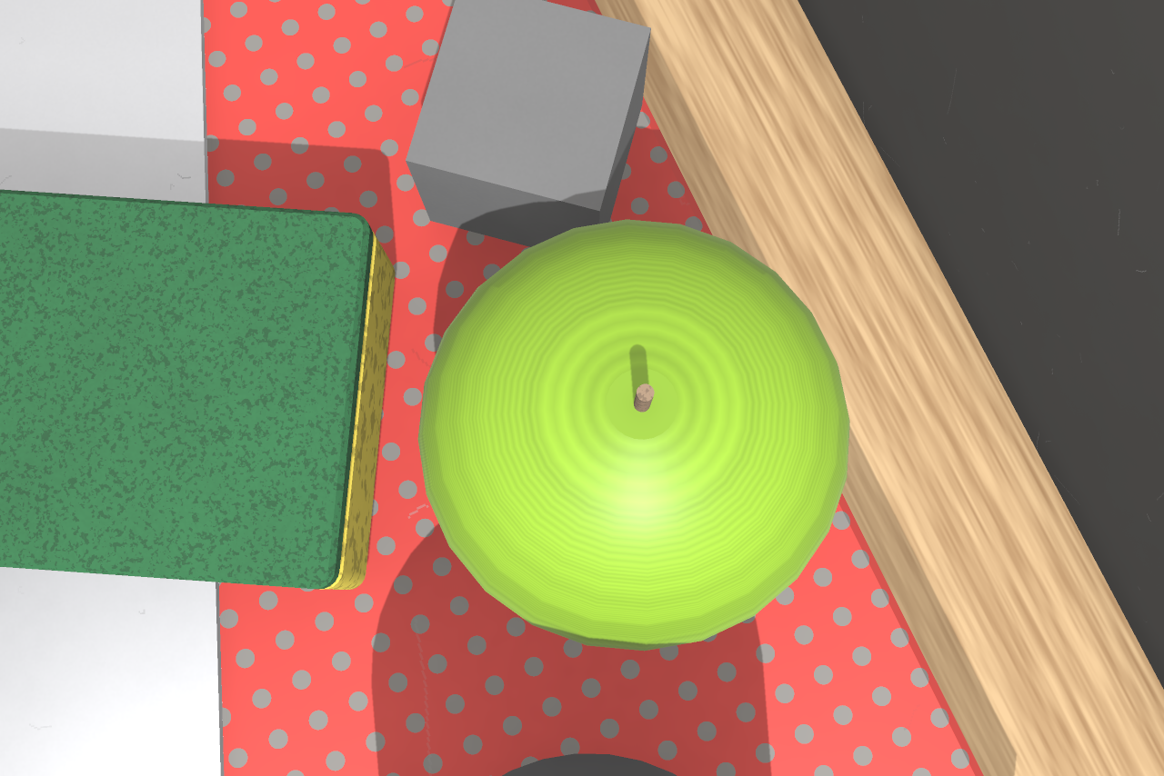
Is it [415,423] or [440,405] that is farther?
[415,423]

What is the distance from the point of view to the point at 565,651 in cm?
24.4

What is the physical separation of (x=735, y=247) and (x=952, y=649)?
772mm

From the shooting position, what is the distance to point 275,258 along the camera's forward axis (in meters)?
0.221

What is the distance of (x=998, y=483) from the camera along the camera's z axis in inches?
36.44

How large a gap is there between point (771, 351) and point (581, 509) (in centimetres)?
3.8

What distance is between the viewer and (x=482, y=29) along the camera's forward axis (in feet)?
0.746

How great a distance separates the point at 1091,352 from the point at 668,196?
602 millimetres

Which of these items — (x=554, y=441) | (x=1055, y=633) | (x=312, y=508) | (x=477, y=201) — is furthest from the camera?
(x=1055, y=633)

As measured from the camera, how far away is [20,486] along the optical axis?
0.214 metres

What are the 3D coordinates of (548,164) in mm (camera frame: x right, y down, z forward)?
(-6, -41, 223)

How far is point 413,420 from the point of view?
252 millimetres

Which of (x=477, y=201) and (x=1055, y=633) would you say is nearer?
(x=477, y=201)

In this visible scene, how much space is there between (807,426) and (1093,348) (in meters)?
0.651

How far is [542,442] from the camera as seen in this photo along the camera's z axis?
7.26 inches

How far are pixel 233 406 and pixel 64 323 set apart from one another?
0.034 metres

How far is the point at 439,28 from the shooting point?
0.266m

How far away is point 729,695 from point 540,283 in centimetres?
9.8

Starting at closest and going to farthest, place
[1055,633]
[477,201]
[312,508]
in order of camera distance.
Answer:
[312,508], [477,201], [1055,633]

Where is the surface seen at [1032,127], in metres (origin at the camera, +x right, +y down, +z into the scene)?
(0.266, -0.154, 0.727)

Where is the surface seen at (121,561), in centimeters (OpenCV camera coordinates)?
(-7.9, 3.0, 21.2)

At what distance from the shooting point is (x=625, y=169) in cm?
26.1

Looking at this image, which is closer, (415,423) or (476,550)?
(476,550)
